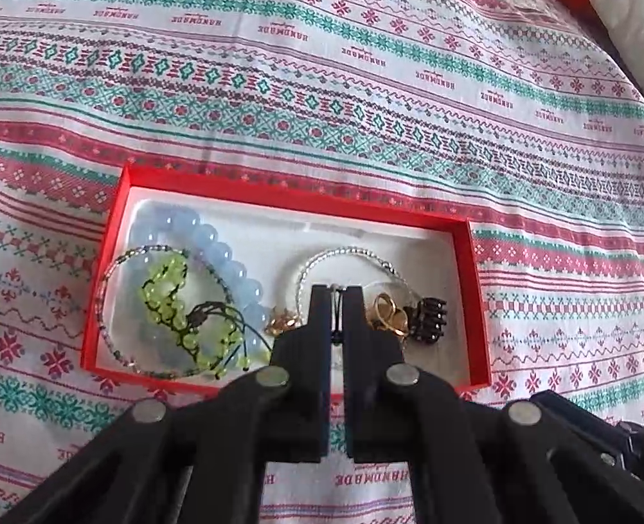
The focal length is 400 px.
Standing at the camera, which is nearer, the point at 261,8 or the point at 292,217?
the point at 292,217

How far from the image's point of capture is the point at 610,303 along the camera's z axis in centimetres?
28.9

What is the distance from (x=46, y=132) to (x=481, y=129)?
33.9 cm

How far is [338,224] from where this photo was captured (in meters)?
0.20

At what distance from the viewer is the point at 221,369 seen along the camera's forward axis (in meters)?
0.15

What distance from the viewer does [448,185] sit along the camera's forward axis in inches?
10.69

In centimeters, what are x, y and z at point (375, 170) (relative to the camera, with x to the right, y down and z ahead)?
(3.4, -5.9, 24.9)

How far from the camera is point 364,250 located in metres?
0.20

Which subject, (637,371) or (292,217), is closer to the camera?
(292,217)

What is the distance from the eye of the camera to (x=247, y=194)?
179mm

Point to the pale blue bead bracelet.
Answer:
(217, 245)

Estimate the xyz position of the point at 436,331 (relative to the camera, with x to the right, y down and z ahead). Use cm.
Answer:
(5.3, 3.4, 17.8)

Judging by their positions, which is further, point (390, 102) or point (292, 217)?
point (390, 102)

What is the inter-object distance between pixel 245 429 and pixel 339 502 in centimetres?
14.7

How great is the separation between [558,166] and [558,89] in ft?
0.32

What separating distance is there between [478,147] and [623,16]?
21.17 inches

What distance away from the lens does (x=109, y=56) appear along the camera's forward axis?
209 mm

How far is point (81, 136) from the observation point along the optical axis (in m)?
0.20
